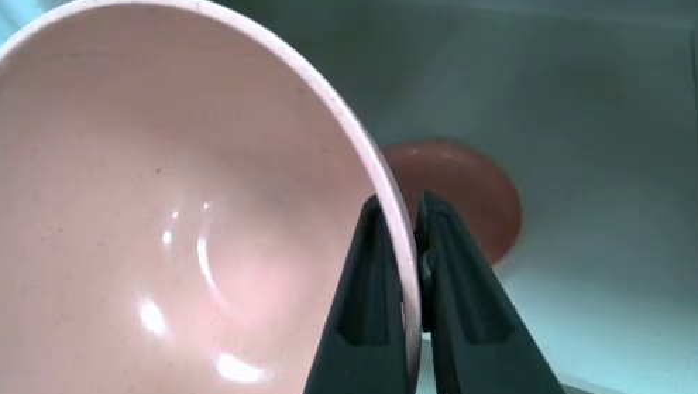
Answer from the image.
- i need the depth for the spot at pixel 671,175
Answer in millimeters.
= 385
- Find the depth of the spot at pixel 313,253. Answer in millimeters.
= 159
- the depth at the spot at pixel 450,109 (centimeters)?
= 49.3
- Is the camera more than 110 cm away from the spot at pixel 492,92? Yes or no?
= no
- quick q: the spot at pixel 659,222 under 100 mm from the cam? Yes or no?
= no
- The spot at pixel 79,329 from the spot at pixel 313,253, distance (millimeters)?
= 82
